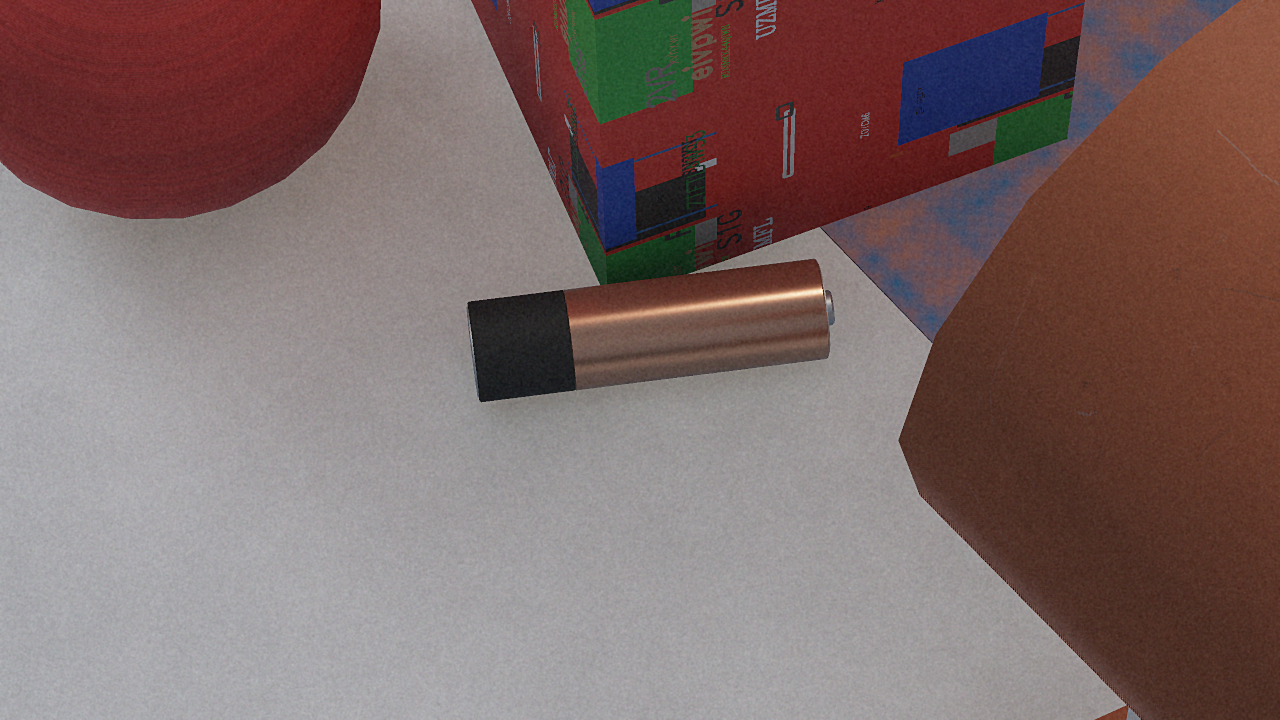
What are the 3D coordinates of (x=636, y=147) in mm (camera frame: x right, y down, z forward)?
(0, -29, 615)

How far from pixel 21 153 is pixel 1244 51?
257 mm

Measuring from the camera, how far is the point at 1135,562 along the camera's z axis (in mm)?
414

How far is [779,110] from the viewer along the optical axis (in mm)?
622

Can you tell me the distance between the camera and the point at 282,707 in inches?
24.48

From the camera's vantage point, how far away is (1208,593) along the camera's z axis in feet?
1.340

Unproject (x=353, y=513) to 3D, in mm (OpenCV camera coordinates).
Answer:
(-40, 21, 636)

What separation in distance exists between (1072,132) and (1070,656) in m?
0.084

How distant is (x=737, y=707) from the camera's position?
0.621m

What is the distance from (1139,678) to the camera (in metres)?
0.423

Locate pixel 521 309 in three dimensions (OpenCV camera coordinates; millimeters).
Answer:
(-17, -7, 635)

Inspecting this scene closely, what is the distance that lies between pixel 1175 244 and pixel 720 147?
8.65 inches

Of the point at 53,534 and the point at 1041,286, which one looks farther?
the point at 53,534

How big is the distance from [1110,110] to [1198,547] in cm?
26.2

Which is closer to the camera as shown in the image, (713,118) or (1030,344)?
(1030,344)

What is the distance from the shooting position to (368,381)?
645mm

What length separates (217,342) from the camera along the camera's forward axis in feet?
2.129

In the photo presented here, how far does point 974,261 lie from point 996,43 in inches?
1.49

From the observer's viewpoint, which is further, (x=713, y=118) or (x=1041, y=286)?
(x=713, y=118)

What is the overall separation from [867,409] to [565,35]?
0.074 m

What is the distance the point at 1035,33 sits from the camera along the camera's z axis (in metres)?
0.631
